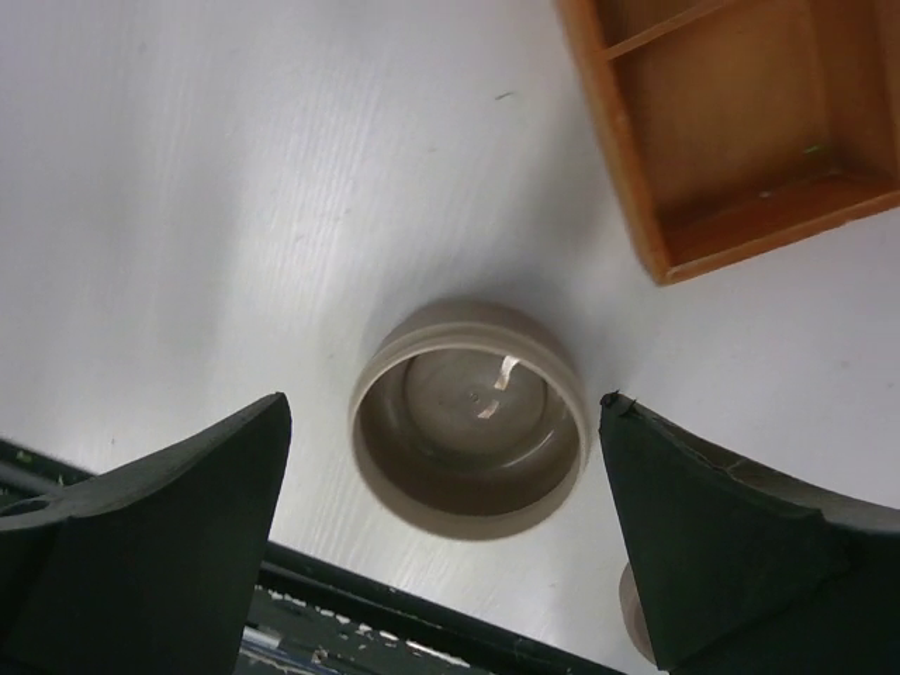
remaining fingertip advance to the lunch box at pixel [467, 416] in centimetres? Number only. 7.5
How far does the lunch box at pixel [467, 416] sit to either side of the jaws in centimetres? right 1.2
